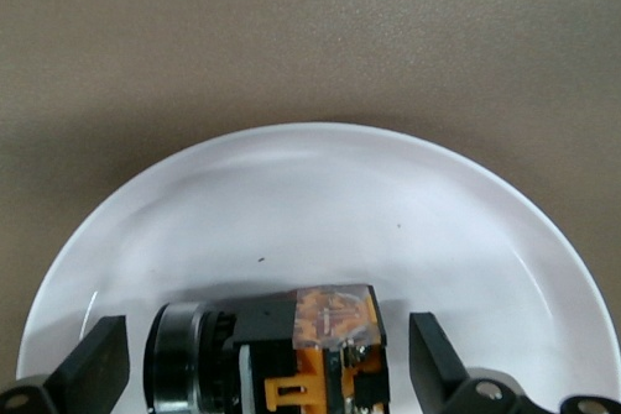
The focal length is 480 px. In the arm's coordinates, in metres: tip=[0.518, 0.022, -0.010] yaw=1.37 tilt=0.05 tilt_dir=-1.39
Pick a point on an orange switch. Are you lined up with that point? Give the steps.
Orange switch: pixel (286, 362)
Where the gripper would land: (268, 323)
Error right in the picture ≈ 0.009 m
Error up in the picture ≈ 0.008 m, ignoring height (the point only appears below the landing spot because of the viewpoint)
Picture right, in the arm's axes = (cos(yaw), sin(yaw)) = (cos(1.37), sin(1.37)) = (0.199, 0.980)
Picture up, in the arm's axes = (-sin(yaw), cos(yaw)) = (-0.980, 0.199)
Move = error right × picture right + error up × picture up = 0.009 × (0.199, 0.980) + 0.008 × (-0.980, 0.199) = (-0.006, 0.010) m
Goal = tip + move = (0.518, 0.022) + (-0.006, 0.010) = (0.512, 0.032) m
Length of the move = √((-0.006)² + 0.010²) = 0.012 m
Lined up (within 0.02 m)? 0.012 < 0.02, so yes
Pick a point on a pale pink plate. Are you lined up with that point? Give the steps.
Pale pink plate: pixel (322, 198)
Where the gripper would land: (268, 323)
Error right in the picture ≈ 0.018 m
Error up in the picture ≈ 0.046 m
Picture right, in the arm's axes = (cos(yaw), sin(yaw)) = (cos(1.37), sin(1.37)) = (0.199, 0.980)
Picture up, in the arm's axes = (-sin(yaw), cos(yaw)) = (-0.980, 0.199)
Move = error right × picture right + error up × picture up = 0.018 × (0.199, 0.980) + 0.046 × (-0.980, 0.199) = (-0.041, 0.027) m
Goal = tip + move = (0.518, 0.022) + (-0.041, 0.027) = (0.477, 0.049) m
Length of the move = √((-0.041)² + 0.027²) = 0.049 m
Lined up (within 0.02 m)? 0.049 ≥ 0.02, so no
